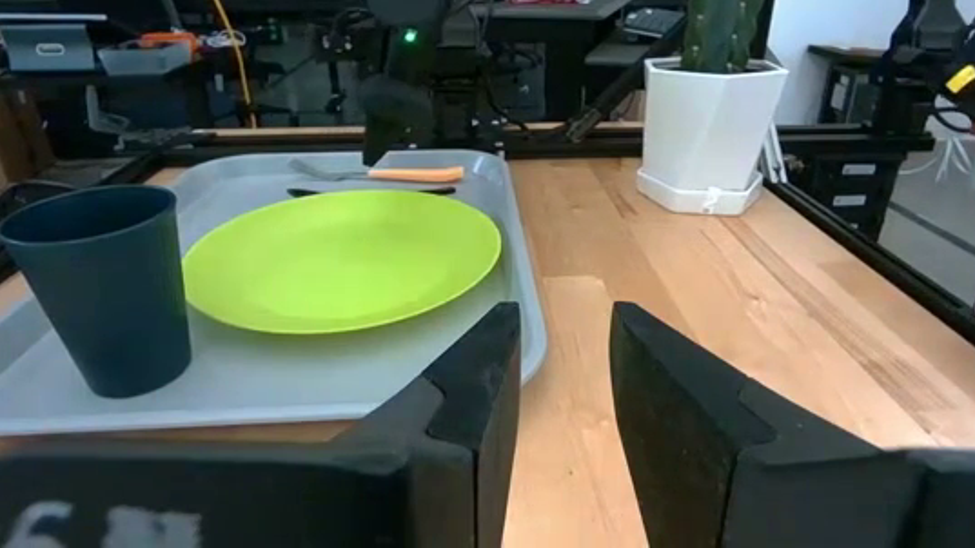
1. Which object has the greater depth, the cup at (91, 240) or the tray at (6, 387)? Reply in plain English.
Between the cup at (91, 240) and the tray at (6, 387), the greater distance from the camera belongs to the tray.
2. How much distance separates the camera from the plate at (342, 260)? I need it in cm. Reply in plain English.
In camera coordinates, the plate at (342, 260) has a depth of 48.5cm.
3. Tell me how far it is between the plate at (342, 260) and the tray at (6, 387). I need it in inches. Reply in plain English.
A straight line from the plate at (342, 260) to the tray at (6, 387) would be 8.8in long.
